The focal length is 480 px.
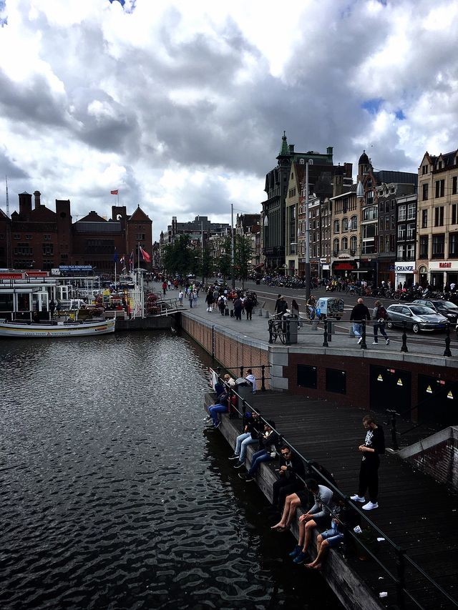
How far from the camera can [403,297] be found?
1805 inches

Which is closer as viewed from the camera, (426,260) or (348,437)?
(348,437)

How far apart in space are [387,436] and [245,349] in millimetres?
10698

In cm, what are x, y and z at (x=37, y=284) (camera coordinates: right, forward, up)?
(-1839, 4628, 199)

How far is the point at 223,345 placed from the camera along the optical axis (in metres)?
29.0

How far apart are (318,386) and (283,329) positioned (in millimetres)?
2883

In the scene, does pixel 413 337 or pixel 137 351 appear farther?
pixel 137 351

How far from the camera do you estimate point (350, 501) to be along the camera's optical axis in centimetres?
855

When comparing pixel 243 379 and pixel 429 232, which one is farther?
pixel 429 232

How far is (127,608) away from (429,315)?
21.1 metres

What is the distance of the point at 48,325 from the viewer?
4191cm

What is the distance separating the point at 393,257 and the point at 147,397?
1914 inches

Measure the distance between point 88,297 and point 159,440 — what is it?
168ft

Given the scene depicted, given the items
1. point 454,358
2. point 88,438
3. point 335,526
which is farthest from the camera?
point 88,438

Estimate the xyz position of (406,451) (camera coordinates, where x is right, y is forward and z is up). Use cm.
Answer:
(431, 1171, -357)

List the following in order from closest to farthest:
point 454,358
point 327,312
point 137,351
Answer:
point 454,358, point 327,312, point 137,351

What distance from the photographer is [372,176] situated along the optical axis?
2667 inches

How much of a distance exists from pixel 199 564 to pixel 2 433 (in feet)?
36.2

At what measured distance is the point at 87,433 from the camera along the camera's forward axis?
17.9m

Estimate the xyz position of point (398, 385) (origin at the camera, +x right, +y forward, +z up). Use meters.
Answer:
(5.14, 14.57, -2.45)

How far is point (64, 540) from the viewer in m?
11.1

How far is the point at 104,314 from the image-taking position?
48.0 metres

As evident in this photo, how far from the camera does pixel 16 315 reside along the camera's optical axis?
44750 mm
